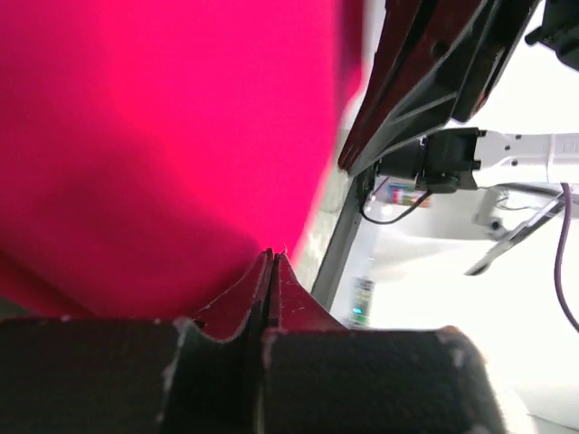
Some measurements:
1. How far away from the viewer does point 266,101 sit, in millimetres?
Roughly 152 millimetres.
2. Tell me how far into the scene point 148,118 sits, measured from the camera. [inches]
Roughly 4 inches.
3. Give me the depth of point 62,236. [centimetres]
Roughly 9 centimetres.
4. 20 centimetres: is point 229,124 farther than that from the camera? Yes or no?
No.
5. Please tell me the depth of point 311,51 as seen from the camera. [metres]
Roughly 0.18 metres.
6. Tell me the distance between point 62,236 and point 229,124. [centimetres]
Roughly 7 centimetres.
